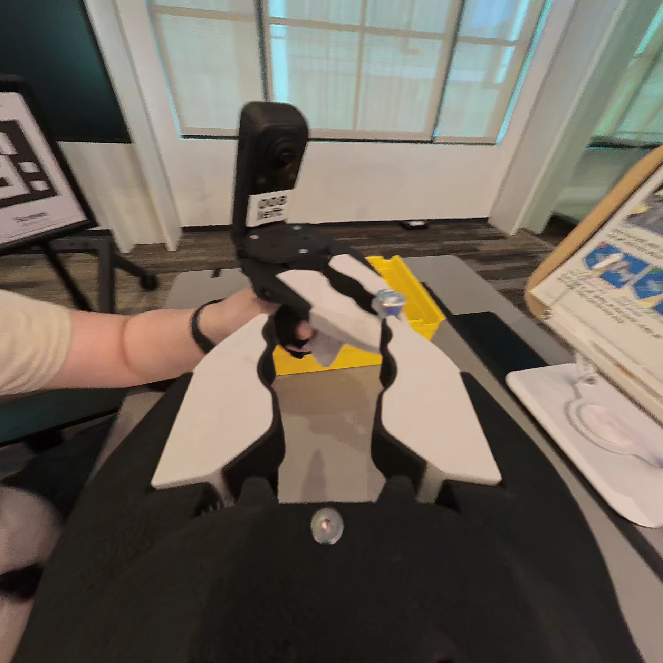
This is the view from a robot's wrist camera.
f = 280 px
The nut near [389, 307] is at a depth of 15.5 centimetres.
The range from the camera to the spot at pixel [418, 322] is 40.9 centimetres.
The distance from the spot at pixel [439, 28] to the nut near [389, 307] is 322.8 centimetres.
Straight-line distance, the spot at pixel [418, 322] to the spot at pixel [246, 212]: 28.6 centimetres.
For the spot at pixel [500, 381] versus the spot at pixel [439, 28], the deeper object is the spot at pixel [439, 28].
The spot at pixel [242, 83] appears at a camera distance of 215.4 centimetres.
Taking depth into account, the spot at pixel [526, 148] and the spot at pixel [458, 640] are 376.4 centimetres apart.
